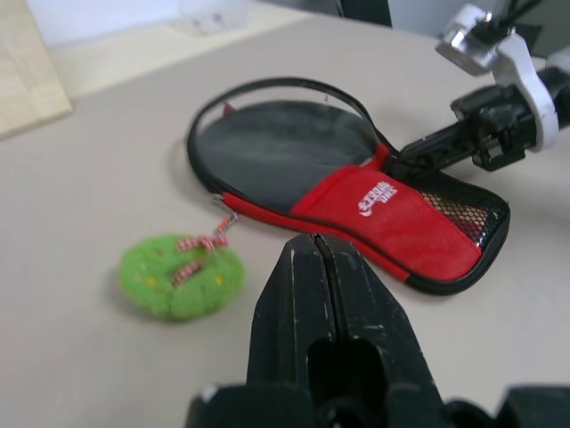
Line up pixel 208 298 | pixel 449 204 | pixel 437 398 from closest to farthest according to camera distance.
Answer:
pixel 437 398 < pixel 208 298 < pixel 449 204

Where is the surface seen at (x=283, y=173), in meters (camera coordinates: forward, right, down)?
(0.305, -0.002, -0.037)

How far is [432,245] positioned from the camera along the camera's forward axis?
25.3cm

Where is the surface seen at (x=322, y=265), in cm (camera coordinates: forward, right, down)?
(7.5, 0.8, 1.0)

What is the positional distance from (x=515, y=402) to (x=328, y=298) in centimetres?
3.2

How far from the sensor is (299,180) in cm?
29.9

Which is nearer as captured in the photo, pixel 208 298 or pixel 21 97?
pixel 208 298

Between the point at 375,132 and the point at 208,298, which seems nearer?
the point at 208,298

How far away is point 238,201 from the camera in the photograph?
0.916 feet

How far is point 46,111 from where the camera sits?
0.423 meters

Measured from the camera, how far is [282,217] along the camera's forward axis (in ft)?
0.881

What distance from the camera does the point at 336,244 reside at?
0.084 metres

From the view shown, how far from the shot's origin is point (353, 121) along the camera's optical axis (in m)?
0.365

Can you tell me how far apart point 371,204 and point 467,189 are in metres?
0.092

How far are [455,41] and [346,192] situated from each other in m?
0.131

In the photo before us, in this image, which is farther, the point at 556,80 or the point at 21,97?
the point at 21,97

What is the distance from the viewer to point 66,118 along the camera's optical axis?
42.4 cm

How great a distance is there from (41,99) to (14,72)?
3.5 centimetres

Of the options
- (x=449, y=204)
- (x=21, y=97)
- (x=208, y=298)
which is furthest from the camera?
(x=21, y=97)

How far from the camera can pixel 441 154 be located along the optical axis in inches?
11.34

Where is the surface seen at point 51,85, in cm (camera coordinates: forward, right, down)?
(42.0, -28.4, -15.9)

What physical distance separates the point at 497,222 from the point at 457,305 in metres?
0.081
